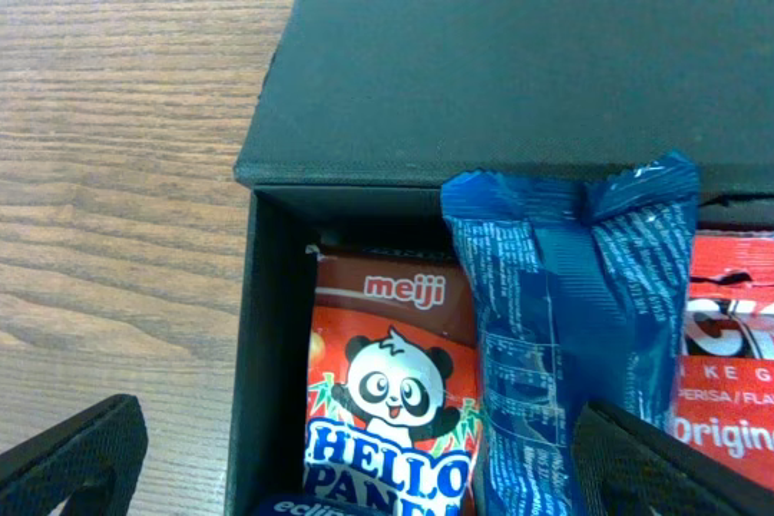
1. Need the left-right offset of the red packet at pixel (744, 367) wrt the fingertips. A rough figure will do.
Right by 11 cm
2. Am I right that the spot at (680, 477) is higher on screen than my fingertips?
No
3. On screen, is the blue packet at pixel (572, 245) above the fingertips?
Yes
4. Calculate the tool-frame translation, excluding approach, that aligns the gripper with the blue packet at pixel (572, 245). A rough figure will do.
Right by 5 cm / up by 3 cm
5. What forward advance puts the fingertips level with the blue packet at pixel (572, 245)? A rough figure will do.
2 cm
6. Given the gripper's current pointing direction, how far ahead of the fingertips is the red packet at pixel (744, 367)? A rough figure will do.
3 cm
